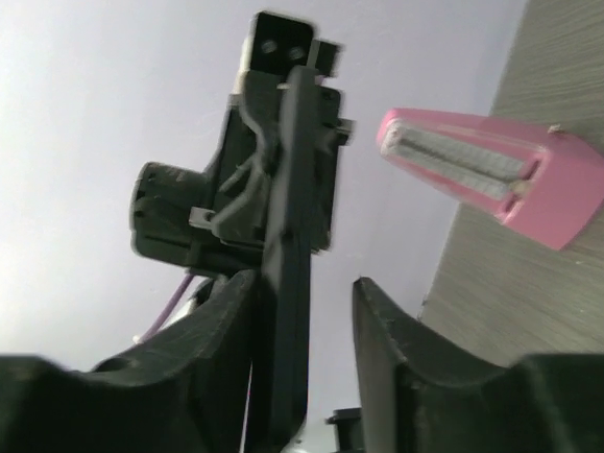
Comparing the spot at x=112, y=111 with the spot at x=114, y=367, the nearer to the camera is the spot at x=114, y=367.
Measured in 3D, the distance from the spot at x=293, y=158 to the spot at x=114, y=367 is 100 mm.
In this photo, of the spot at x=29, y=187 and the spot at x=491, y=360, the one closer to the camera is the spot at x=491, y=360.
